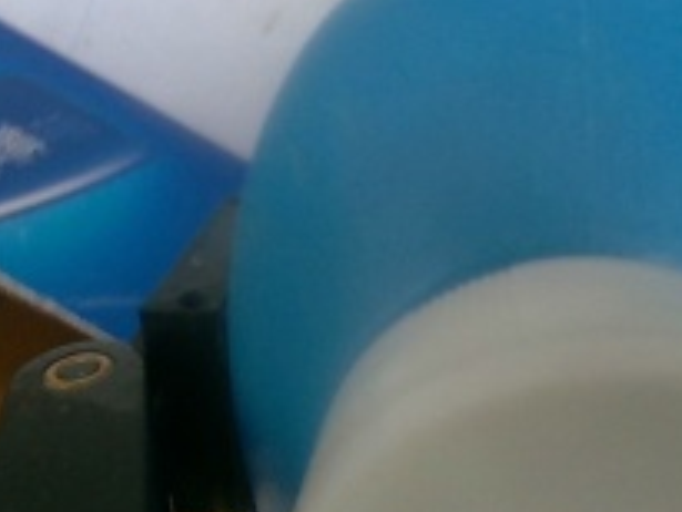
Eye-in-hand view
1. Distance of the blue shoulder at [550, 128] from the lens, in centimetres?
It's about 8 centimetres away.
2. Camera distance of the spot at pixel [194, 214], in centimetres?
Somewhere near 29 centimetres.
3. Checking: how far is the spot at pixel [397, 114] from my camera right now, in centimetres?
I'd estimate 8 centimetres.
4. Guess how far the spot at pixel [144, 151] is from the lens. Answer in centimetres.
That's 31 centimetres.
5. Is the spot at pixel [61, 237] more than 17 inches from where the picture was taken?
No.
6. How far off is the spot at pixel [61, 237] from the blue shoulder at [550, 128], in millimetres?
I get 188 millimetres.
